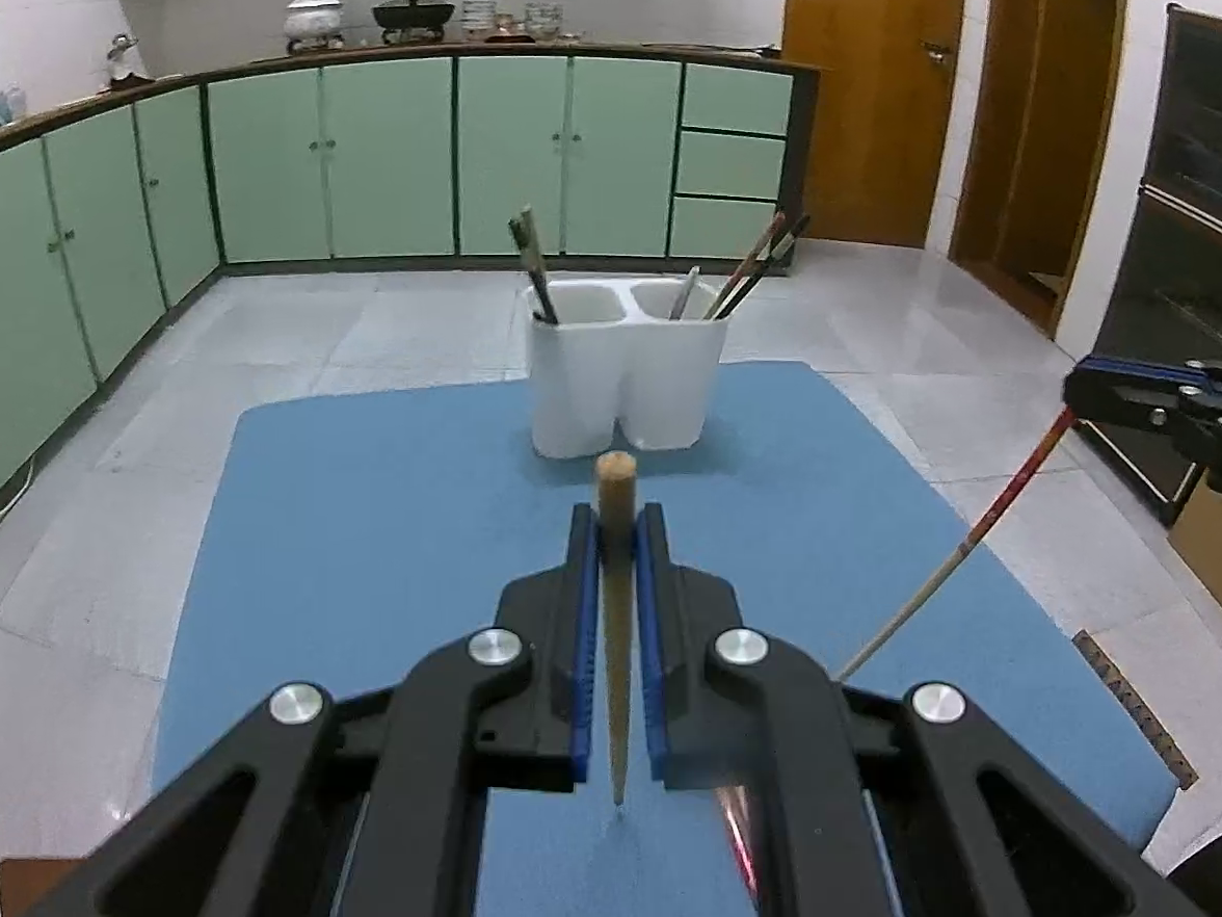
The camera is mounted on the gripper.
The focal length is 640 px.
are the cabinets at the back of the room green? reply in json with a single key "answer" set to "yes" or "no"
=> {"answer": "yes"}
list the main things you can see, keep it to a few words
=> gripper, sticks, white holder, blue surface, green cabinets, wooden door
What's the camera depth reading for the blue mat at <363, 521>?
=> ~17 inches
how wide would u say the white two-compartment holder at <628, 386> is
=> ~6 inches
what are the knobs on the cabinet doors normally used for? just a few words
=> pulling the doors open
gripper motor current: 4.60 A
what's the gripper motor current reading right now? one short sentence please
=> the gripper motor current is 4.60 A.
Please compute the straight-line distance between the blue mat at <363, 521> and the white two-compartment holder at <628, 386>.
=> ~9 inches
